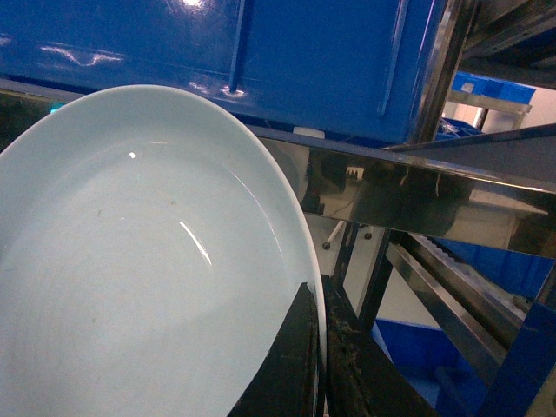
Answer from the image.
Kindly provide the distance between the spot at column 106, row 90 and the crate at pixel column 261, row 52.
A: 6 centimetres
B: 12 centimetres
B: 12 centimetres
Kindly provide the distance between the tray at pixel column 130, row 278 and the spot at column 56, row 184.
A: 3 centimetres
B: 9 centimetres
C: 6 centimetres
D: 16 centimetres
C: 6 centimetres
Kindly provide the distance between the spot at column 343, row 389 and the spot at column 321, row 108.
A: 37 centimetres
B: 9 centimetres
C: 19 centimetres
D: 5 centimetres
C: 19 centimetres
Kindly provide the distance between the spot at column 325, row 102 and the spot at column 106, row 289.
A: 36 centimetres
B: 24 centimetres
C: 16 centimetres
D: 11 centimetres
C: 16 centimetres
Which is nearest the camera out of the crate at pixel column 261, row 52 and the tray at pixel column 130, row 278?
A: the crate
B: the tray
B: the tray
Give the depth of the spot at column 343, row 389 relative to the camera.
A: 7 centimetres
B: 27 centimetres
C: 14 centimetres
A: 7 centimetres
